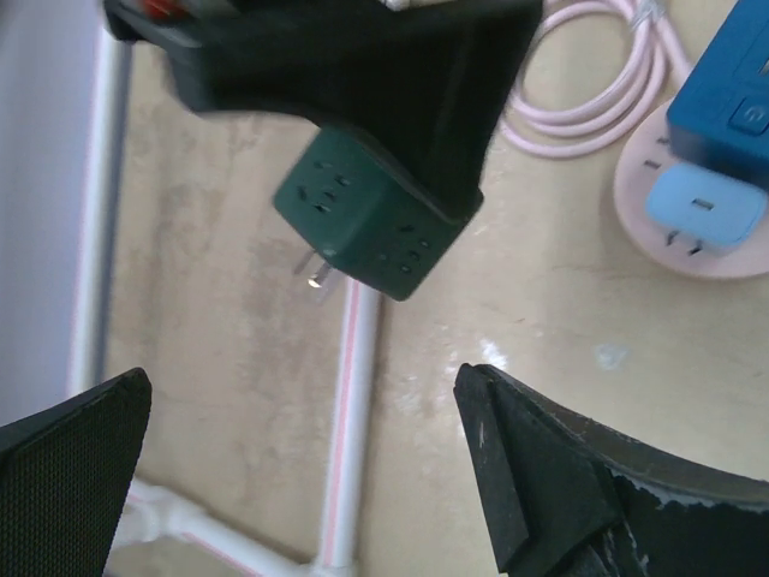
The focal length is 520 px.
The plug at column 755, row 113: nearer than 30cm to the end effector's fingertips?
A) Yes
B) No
A
